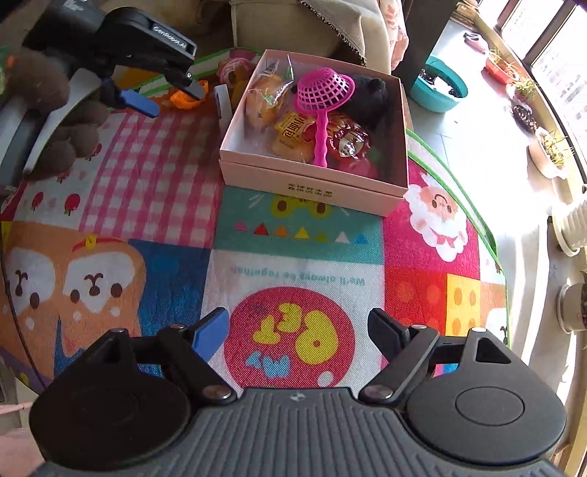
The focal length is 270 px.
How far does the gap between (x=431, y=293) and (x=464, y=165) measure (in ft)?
3.576

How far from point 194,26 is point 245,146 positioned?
46.9cm

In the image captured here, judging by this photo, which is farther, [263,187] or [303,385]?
[263,187]

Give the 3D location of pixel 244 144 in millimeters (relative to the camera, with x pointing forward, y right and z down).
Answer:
(314, -63, -125)

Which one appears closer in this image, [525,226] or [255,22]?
[255,22]

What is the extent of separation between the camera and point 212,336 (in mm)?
107

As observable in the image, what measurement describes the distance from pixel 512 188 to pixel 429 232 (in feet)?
4.151

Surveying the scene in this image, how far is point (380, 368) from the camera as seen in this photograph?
0.265 metres

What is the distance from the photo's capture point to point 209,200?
30.9cm

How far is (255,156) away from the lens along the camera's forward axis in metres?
0.255

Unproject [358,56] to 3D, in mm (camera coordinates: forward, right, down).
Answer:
(359, 100, -310)

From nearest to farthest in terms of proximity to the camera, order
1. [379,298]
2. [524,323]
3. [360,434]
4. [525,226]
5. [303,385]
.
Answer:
[360,434] → [303,385] → [379,298] → [524,323] → [525,226]

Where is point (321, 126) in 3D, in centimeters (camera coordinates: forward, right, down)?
(28.6, 2.8, -13.5)

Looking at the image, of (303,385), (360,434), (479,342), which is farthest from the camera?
(303,385)

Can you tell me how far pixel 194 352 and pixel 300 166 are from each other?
0.218m

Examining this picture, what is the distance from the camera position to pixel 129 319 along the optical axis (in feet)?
0.841

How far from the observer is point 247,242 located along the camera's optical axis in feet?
0.979

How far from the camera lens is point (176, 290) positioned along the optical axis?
27.4cm

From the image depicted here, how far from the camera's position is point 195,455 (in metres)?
0.036

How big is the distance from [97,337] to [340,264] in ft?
0.972

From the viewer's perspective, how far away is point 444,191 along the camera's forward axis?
35.3 centimetres

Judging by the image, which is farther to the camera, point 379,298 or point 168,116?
point 168,116

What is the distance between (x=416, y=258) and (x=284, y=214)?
16.7cm
